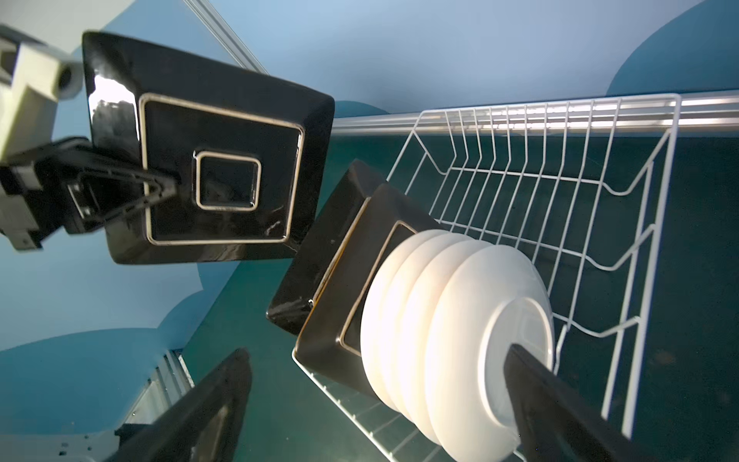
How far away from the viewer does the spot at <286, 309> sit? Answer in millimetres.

289mm

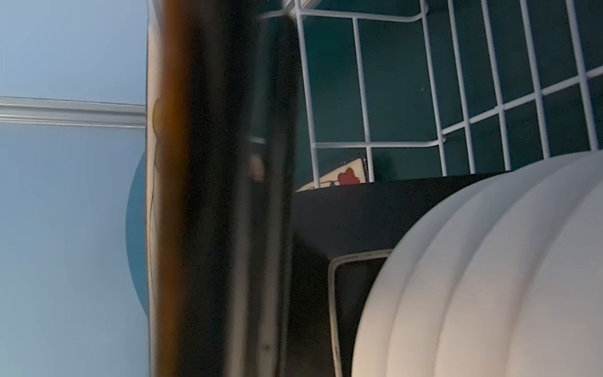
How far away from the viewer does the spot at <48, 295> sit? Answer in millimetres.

656mm

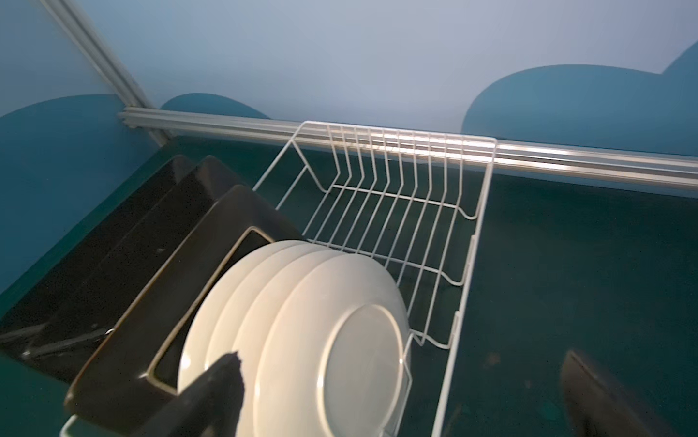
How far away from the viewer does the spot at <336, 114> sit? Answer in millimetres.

610mm

